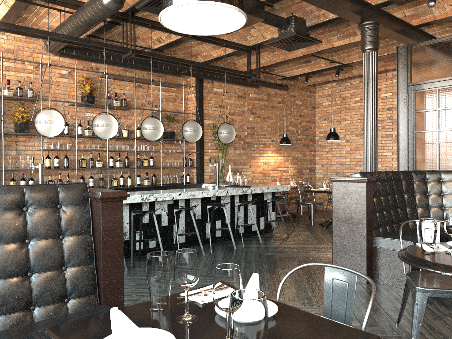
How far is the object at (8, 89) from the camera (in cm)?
622.1
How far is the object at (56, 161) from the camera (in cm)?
673.5
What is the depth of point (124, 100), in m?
7.474
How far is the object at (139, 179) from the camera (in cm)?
773.4
